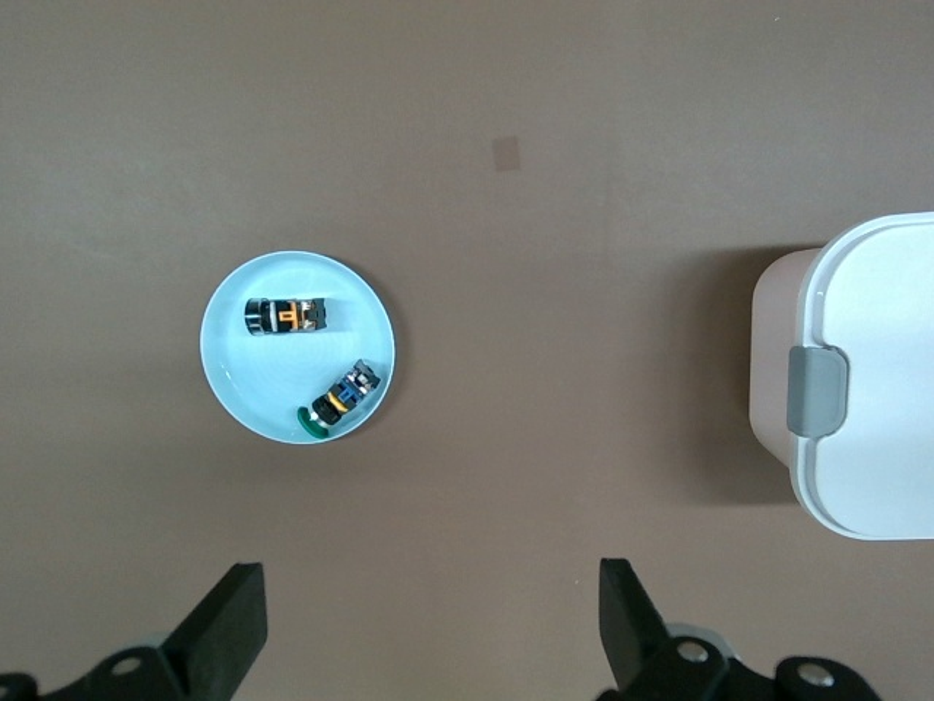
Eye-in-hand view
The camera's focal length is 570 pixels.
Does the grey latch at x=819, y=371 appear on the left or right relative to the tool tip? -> My answer: right.
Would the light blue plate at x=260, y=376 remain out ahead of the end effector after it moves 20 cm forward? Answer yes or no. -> Yes
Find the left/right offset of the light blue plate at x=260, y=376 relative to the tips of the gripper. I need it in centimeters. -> From here, 19.7 cm to the left.
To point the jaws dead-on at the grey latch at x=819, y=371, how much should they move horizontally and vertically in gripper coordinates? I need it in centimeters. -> The gripper should go 25.3 cm to the right and 3.2 cm up.
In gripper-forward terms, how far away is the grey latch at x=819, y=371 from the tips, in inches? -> Something like 9.2 in.
